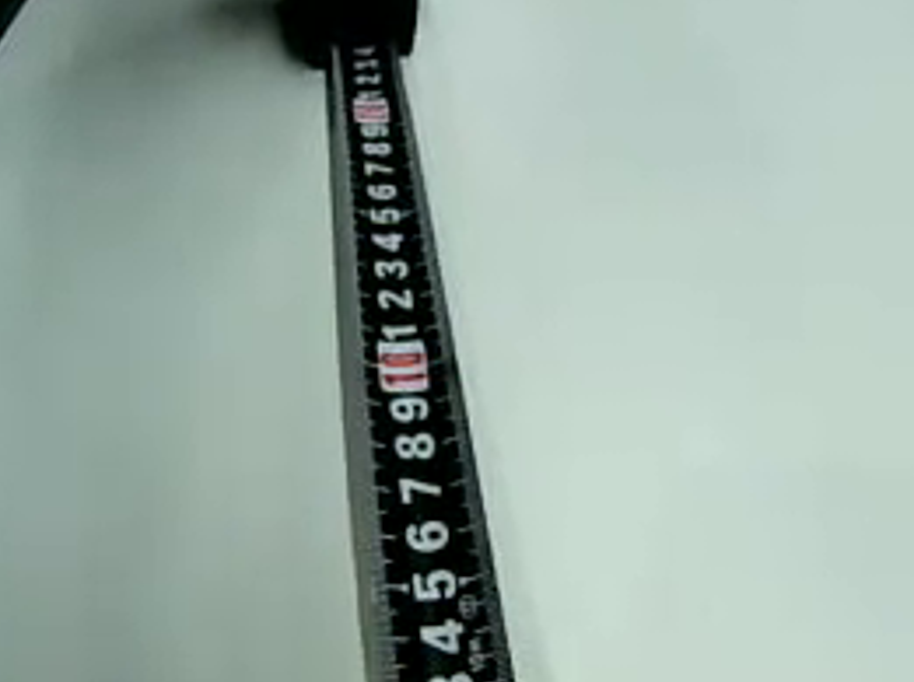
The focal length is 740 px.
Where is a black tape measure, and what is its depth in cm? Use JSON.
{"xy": [435, 613], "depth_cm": 13.8}
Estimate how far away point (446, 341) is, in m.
0.174
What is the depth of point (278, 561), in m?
0.150
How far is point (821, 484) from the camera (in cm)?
15.5
